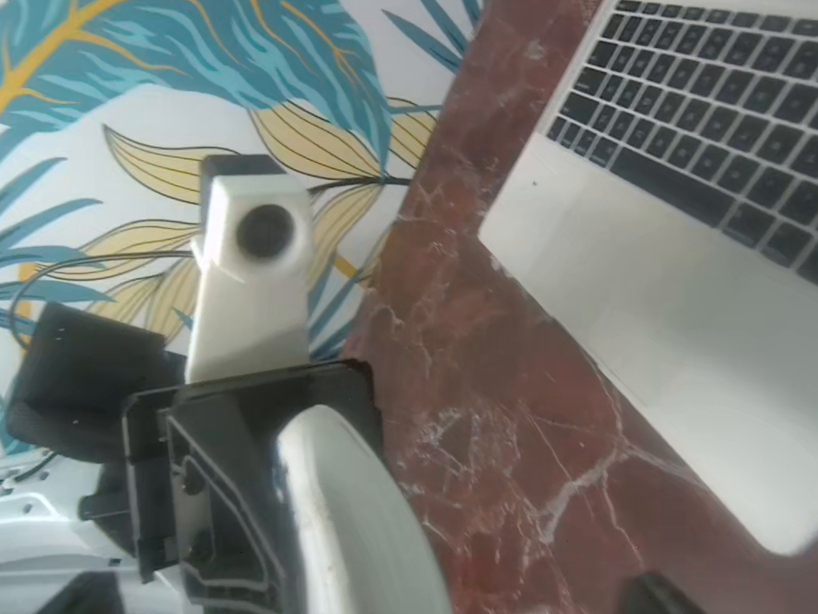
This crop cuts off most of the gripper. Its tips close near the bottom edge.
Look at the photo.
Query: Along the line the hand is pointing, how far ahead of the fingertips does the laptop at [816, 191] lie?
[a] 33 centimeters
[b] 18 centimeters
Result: [b]
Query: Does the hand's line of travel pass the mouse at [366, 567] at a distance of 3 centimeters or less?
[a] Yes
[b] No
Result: [a]
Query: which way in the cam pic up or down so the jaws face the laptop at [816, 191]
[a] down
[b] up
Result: [b]
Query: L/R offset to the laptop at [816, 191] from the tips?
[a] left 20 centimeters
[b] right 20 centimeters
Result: [b]
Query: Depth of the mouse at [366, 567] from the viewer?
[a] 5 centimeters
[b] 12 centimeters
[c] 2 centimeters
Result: [b]
